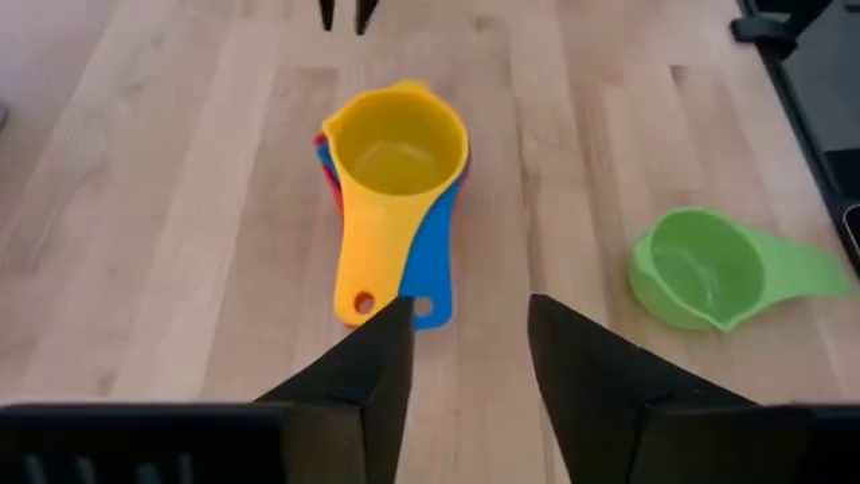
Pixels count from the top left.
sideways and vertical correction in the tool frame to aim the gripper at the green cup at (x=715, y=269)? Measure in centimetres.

right: 16.9 centimetres and down: 5.2 centimetres

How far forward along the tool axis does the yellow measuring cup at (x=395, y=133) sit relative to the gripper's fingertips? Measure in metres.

~0.190 metres

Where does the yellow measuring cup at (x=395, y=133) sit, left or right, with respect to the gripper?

left

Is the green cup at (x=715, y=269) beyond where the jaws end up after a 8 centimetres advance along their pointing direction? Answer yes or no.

yes

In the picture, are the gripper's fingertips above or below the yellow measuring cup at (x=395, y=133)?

below

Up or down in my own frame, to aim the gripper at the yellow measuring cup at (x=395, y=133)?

up

